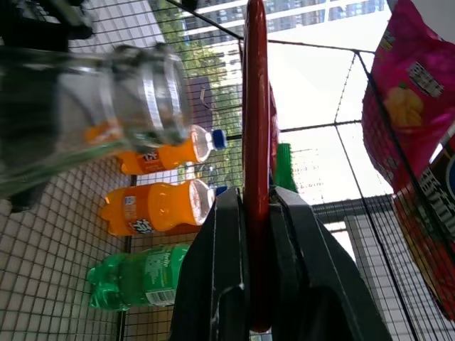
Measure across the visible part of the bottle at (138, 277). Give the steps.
Actual size: about 5.4 cm
Edge pixels: (136, 253), (142, 305)
Size in the image = sqrt((142 - 136)^2 + (305 - 253)^2) = 52 px
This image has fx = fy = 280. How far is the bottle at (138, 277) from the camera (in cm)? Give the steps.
Distance from the camera = focal length * actual size / size in the image = 280 * 5.4 / 52 = 29.1 cm
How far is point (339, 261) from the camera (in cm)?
6.2
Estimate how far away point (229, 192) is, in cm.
8.5
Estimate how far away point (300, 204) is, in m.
0.075
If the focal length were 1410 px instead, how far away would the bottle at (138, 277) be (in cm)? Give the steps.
Distance from the camera = focal length * actual size / size in the image = 1410 * 5.4 / 52 = 146.4 cm
